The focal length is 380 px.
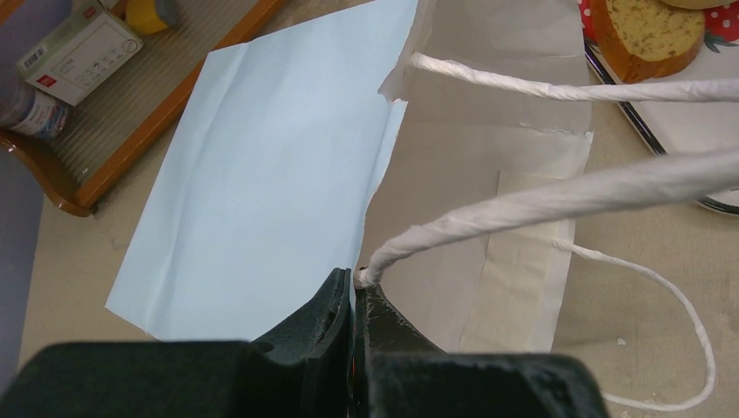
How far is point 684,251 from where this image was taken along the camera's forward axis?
0.934 ft

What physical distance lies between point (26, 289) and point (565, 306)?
553 mm

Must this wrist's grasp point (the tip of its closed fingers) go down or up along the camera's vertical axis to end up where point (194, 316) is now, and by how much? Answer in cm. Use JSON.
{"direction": "down", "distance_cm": 3.5}

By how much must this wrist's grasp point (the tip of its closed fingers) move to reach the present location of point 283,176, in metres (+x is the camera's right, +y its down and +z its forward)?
(-0.042, -0.044, 0.055)

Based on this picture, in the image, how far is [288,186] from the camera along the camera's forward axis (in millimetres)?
200

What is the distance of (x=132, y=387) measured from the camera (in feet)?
0.10

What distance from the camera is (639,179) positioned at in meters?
0.08

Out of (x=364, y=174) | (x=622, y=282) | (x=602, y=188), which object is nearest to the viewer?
(x=602, y=188)

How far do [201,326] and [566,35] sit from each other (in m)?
0.25

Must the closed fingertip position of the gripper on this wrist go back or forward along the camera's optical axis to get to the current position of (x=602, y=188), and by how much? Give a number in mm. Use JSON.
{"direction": "back", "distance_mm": 62}

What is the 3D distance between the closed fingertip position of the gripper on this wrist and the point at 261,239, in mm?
75

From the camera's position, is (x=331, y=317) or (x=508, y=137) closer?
(x=331, y=317)

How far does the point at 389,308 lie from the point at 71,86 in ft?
1.63

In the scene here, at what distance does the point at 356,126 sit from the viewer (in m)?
0.18

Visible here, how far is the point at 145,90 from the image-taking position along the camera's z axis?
0.43 meters

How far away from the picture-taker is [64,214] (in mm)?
426

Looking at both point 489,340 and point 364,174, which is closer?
point 364,174

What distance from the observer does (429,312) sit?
29.2 cm

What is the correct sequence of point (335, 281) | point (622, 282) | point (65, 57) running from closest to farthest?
point (335, 281) → point (622, 282) → point (65, 57)

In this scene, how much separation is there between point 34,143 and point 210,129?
0.32 metres

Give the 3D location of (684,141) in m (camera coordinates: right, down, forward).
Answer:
(0.250, -0.058, 0.300)

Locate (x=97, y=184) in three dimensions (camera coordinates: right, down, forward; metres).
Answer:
(-0.295, -0.031, 0.394)

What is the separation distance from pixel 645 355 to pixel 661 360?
1.1 centimetres

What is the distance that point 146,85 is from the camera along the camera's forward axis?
0.43 metres

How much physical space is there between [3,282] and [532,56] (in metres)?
0.57

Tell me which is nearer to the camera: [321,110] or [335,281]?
[335,281]

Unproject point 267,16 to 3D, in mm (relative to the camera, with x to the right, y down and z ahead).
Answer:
(-118, -216, 410)
